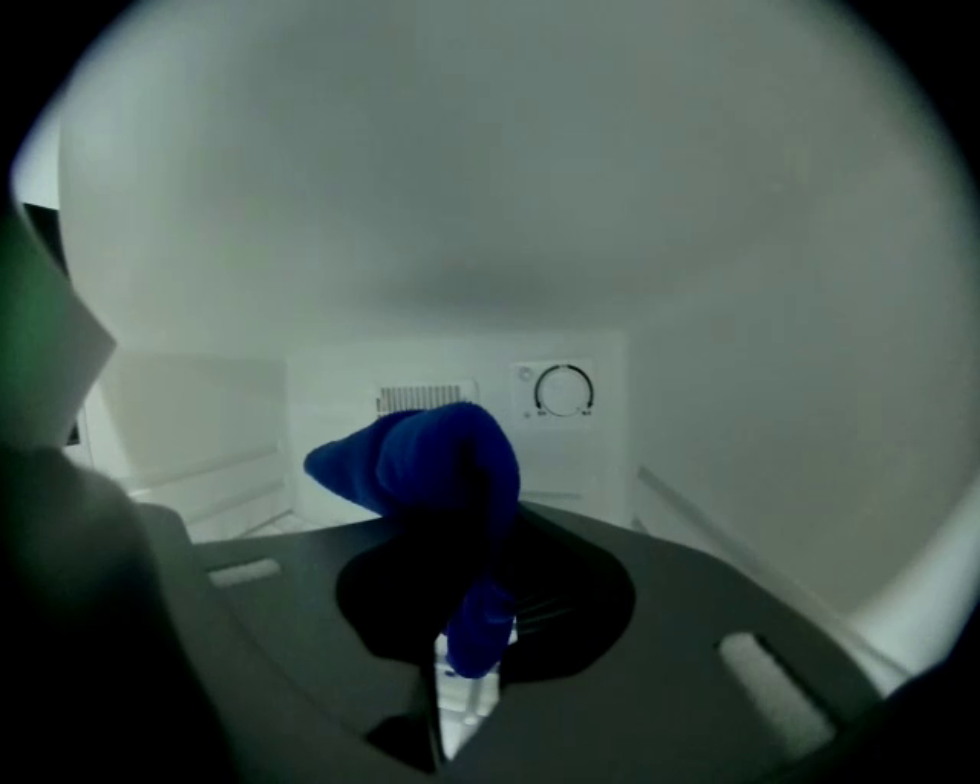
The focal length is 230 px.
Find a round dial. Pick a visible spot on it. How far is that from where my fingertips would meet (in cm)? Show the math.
Where the fingertips would meet: pixel (480, 495), depth ≈ 10.7 cm
Round dial: pixel (562, 392), depth ≈ 17.3 cm
Ahead = object depth - fingertip depth = 17.3 - 10.7 = 6.6 cm
Right of the fingertips ≈ 5.9 cm
Down from the fingertips ≈ -4.8 cm
Distance = √(ahead² + right² + down²) = √(6.6² + 5.9² + (-4.8)²) = 10.1 cm
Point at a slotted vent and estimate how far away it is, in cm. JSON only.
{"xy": [392, 398], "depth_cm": 19.6}
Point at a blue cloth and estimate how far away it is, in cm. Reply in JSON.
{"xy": [447, 458], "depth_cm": 7.5}
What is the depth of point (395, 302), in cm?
12.4
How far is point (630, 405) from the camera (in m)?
0.158
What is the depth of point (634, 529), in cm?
14.4
